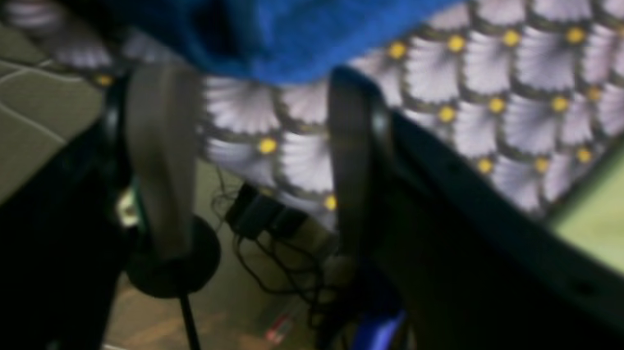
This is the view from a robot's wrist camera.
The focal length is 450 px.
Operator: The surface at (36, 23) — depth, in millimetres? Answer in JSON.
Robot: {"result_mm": 118}
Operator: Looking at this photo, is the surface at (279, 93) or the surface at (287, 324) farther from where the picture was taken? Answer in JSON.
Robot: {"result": "surface at (287, 324)"}
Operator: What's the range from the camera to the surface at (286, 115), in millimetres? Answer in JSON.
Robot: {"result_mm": 160}
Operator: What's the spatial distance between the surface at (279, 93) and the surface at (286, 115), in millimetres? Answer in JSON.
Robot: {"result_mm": 9}
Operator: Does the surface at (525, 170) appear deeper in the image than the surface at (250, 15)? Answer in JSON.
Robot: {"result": true}
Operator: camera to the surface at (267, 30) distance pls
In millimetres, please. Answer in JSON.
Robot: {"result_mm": 126}
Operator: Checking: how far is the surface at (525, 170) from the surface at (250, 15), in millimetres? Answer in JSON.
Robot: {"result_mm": 159}
